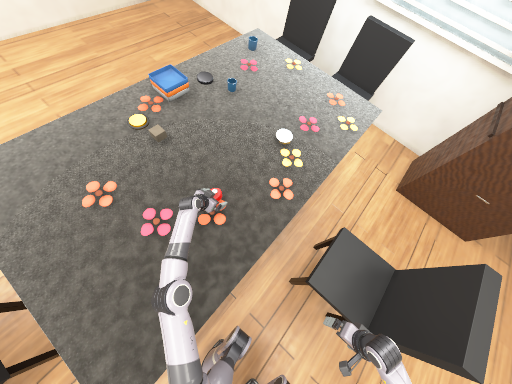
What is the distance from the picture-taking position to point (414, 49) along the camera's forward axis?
1795 millimetres

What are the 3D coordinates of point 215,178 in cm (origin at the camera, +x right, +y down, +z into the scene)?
(-21.0, -7.0, 100.1)

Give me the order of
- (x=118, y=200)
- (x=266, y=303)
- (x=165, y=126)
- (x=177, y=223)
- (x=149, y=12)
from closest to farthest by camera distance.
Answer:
(x=177, y=223)
(x=118, y=200)
(x=165, y=126)
(x=266, y=303)
(x=149, y=12)

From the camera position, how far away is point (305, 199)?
1.026m

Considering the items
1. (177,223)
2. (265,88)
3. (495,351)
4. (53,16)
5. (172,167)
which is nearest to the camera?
(177,223)

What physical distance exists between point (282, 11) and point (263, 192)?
100.78 inches

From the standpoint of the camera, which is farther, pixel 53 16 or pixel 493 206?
pixel 53 16

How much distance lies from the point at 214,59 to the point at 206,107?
19.00 inches

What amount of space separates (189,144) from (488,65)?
8.005 ft

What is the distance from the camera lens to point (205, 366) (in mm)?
1112

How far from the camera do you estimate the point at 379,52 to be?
1.675 metres

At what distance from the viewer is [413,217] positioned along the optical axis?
77.40 inches

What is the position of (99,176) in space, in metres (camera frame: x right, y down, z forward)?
(-0.741, -0.073, 0.916)

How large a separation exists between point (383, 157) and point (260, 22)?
7.794 feet

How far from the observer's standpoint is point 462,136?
1703 millimetres

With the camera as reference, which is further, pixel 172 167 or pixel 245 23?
pixel 245 23

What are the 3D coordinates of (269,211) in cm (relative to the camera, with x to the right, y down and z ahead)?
(6.8, 9.8, 96.7)

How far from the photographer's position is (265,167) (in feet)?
3.523

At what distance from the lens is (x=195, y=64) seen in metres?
1.348

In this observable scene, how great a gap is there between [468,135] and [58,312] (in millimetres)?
2812

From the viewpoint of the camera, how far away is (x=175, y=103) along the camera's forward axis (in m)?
1.173

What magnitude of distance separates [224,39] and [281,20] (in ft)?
2.808

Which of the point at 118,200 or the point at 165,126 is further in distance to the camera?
the point at 165,126
